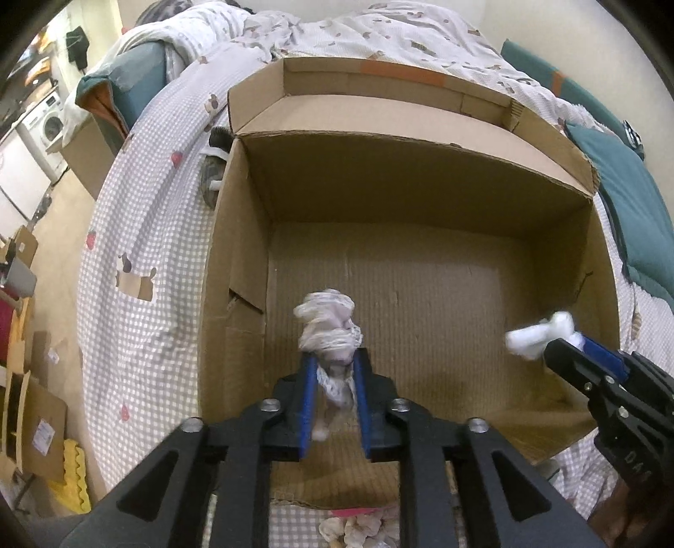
### What distance is the bed at pixel 139,261 from the camera at? Report lengths in centimetres. Reply in plain English. Answer "missing" if you can't see it.
Maybe 22.0 centimetres.

### Guess how far the spot at pixel 427,382 is from the lens. Report lengths in centimetres. Reply in plain English.
It's 18.9 centimetres away.

### Which one is closer up, the spot at pixel 284,106 or the open box at pixel 421,253? Reply in plain English. Answer "missing" if you can't see it.
The spot at pixel 284,106.

